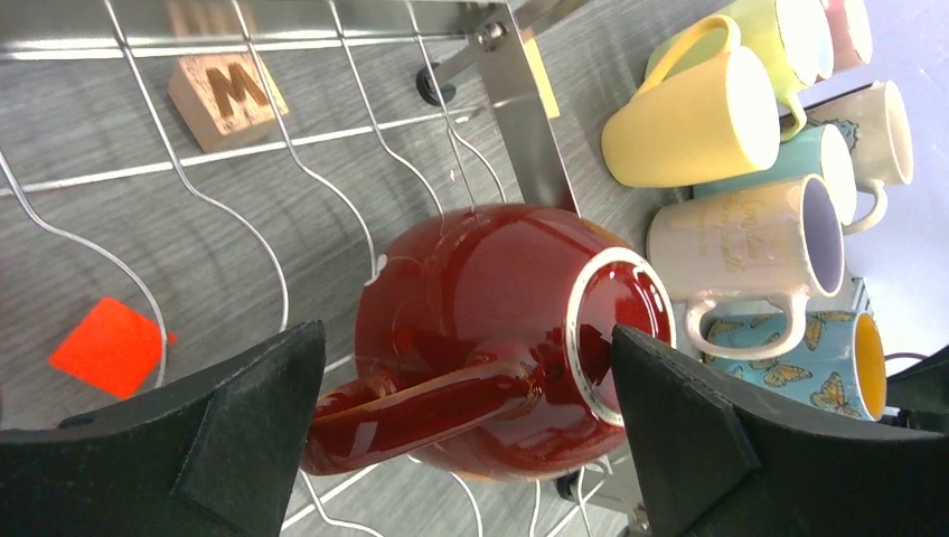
Moving the lettered wooden block at x=227, y=99 the greatest distance sideways to touch a side border, which border, right or left, would it touch? -> right
Scanning the camera image from right to left, does the lettered wooden block at x=227, y=99 show up earlier than the gripper? -> no
Counting the orange block at x=106, y=347 and the red mug, how many lie further right in the image than the red mug: one or none? -> none
If a card slides sideways across the lens and the orange block at x=106, y=347 is still visible after the red mug is hidden, which side did the card come from, left or right? -> right
